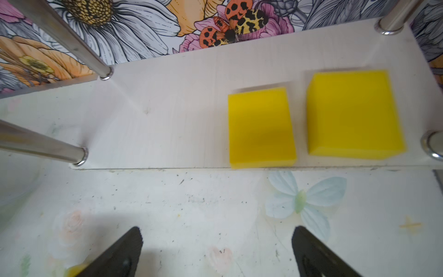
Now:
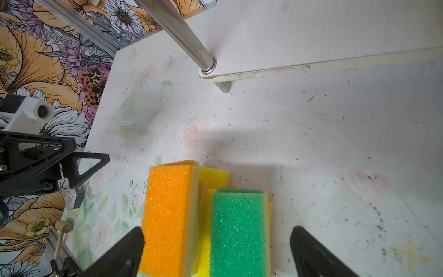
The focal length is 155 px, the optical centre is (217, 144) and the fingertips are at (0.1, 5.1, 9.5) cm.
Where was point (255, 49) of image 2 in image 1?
[123, 146]
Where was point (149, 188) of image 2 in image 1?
out of view
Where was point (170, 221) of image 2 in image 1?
out of view
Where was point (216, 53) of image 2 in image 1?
[88, 143]
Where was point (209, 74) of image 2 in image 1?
[80, 167]
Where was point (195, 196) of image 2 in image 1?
out of view
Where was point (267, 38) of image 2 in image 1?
[132, 138]
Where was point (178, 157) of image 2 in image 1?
[54, 253]
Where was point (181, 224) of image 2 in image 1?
out of view
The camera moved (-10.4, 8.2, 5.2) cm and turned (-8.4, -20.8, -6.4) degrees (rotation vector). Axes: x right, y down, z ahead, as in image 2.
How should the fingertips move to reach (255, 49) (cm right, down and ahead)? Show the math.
Same point in image 1: (123, 146)
Lens distortion: small, but non-square pixels can throw off triangulation
Depth by eye ≈ 22.3 cm
Right of the camera ≈ 5.5 cm
Down from the camera ≈ -12.8 cm
Offset = (right, down, depth) - fingertips = (5.5, -12.8, 22.3) - (0.1, 5.1, 9.5) = (5.4, -17.9, 12.8) cm
Would closing now pinch that exact spot? no
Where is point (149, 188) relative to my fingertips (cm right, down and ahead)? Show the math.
Same point in image 1: out of view, so can't triangulate
Depth by eye ≈ 20.3 cm
Right of the camera ≈ -8.8 cm
Down from the camera ≈ 5.3 cm
Offset = (right, down, depth) - fingertips = (-8.8, 5.3, 20.3) - (0.1, 5.1, 9.5) = (-8.9, 0.2, 10.8) cm
Would closing now pinch that exact spot? no
